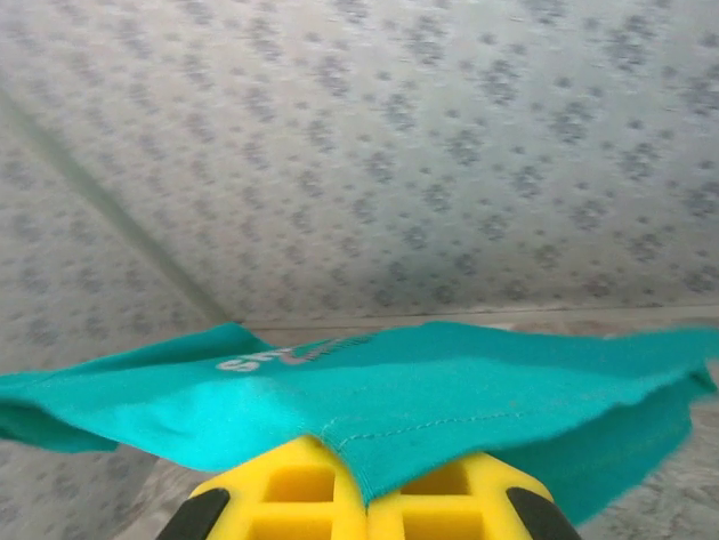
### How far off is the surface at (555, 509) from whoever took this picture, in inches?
2.3in

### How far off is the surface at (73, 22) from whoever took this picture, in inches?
22.3in

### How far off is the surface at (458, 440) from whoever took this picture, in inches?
3.1in

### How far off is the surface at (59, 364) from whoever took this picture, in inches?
29.6in

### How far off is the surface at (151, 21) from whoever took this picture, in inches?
20.9in

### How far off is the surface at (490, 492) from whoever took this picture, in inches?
2.4in

